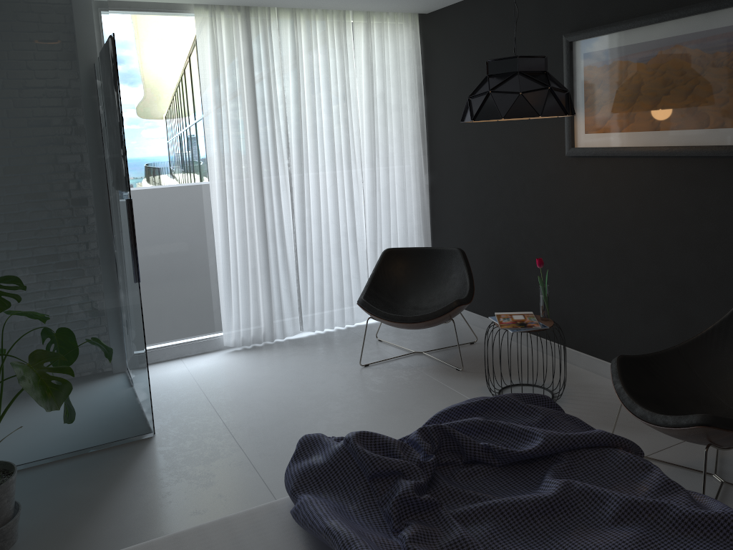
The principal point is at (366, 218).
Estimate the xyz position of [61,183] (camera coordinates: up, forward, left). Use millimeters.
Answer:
(169, 3076, 1482)

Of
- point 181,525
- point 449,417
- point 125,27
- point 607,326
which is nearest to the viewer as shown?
point 449,417

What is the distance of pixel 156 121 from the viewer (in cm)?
444

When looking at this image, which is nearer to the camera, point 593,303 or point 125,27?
point 593,303

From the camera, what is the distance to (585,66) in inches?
145

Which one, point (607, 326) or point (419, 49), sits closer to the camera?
point (607, 326)

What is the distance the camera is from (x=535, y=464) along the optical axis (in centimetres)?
182

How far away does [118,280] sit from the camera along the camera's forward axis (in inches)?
127

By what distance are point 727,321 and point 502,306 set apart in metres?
1.87

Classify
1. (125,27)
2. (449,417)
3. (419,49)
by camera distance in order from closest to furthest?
(449,417) < (125,27) < (419,49)

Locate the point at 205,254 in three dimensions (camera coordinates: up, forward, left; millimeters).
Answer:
(-267, 4679, 1194)

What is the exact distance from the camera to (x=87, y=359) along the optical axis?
3.20m

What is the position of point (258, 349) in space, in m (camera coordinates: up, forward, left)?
(-0.97, 4.69, 0.80)

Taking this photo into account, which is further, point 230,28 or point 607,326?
point 230,28

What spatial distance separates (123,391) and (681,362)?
9.03 feet

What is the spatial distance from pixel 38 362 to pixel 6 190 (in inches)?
43.5

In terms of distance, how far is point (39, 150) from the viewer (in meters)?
3.02

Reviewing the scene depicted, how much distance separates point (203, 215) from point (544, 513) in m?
3.55

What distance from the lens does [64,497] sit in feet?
9.27

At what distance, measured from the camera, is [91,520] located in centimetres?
264

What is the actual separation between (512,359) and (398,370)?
770 millimetres

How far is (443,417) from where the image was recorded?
208cm

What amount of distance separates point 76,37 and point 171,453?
210cm
